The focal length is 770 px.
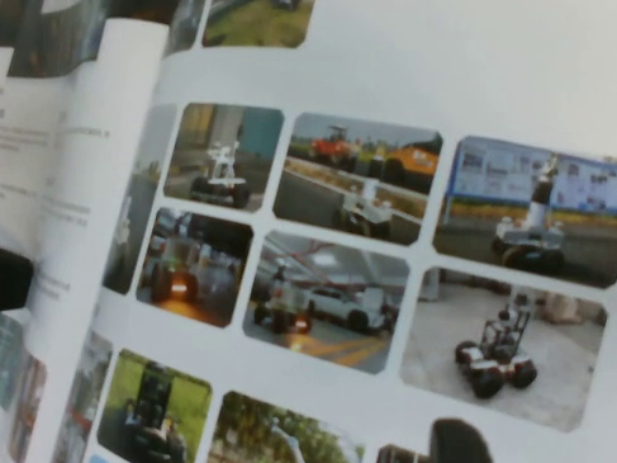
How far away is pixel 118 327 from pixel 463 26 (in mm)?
126

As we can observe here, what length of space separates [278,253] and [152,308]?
0.144 feet

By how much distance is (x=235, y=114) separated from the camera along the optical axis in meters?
0.211

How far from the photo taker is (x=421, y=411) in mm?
173

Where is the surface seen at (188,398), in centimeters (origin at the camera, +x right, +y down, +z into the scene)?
(-3.2, 4.4, 20.0)

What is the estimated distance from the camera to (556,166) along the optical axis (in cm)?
17.1

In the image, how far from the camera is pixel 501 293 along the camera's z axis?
17.1 cm

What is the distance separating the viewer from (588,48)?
17.2 cm

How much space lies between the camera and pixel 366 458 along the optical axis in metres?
0.176

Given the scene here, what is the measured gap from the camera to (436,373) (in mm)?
173

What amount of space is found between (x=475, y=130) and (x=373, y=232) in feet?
0.110

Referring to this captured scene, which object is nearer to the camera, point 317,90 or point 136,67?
point 317,90

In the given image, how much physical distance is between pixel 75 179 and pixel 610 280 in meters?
0.207

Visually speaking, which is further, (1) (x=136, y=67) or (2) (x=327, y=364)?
(1) (x=136, y=67)

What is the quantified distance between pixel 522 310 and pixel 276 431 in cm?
6.6

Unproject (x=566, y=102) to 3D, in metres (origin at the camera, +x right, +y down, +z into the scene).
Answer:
(0.057, -0.028, 0.172)

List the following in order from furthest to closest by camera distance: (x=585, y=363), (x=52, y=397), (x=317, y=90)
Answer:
(x=52, y=397), (x=317, y=90), (x=585, y=363)

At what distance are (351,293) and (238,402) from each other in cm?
4.1

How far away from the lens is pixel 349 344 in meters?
0.183

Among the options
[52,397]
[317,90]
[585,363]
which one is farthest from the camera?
[52,397]

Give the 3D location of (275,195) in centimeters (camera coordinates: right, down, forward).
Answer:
(-0.9, -0.9, 19.9)

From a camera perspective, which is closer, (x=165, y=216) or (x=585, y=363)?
(x=585, y=363)

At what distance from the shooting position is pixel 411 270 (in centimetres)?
18.0
